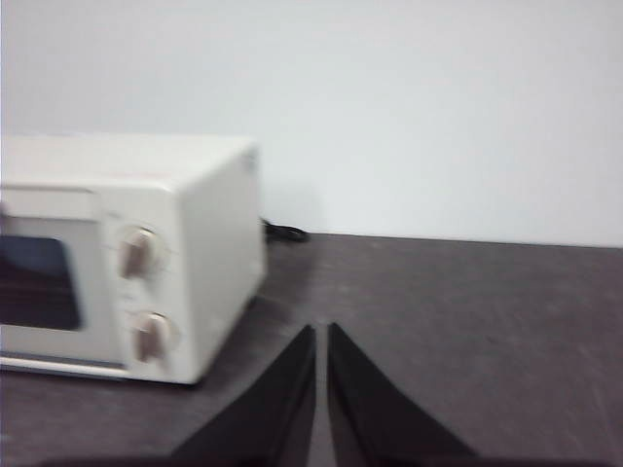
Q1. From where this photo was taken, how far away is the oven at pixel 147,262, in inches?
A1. 13.2 inches

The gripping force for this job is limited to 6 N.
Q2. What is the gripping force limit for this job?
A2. 6 N

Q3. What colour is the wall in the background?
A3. White

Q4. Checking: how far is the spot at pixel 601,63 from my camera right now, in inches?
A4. 24.1 inches

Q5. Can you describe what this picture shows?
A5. A boxy appliance with knobs, which looks like a small oven, sits on a dark surface in front of a plain wall, with dark, blurry shapes at the bottom edge.

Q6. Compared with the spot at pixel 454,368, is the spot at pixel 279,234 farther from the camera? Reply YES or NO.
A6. YES

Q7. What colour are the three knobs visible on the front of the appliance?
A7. Only two knobs are visible, and they look brownish.

